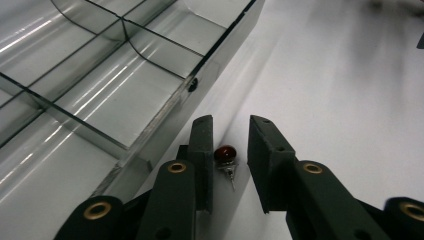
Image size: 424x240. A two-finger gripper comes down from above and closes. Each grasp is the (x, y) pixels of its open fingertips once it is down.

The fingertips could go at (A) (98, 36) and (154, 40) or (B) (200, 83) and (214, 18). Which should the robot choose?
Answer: A

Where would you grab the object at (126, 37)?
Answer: [[112, 69], [149, 7]]

